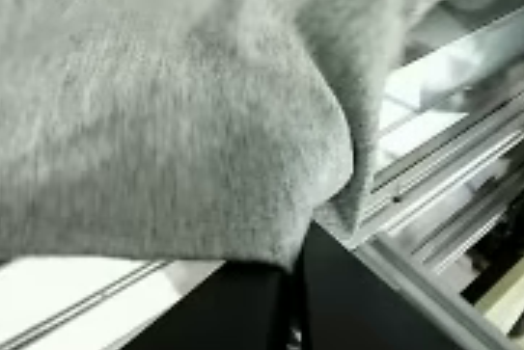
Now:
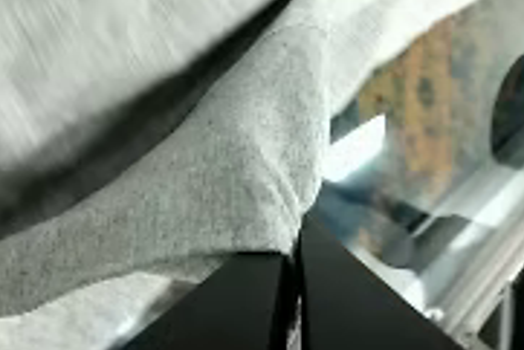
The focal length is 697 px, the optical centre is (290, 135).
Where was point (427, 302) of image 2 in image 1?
out of view
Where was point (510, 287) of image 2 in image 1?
out of view
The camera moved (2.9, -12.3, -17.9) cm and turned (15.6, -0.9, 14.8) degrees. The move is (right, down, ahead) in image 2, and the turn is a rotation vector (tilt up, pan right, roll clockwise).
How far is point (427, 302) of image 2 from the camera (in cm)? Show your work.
Match in image 1: out of view, so can't triangulate
Depth by eye ~ 59.4 cm
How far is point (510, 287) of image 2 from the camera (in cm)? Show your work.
Match in image 1: out of view, so can't triangulate
Depth by eye ~ 71.7 cm
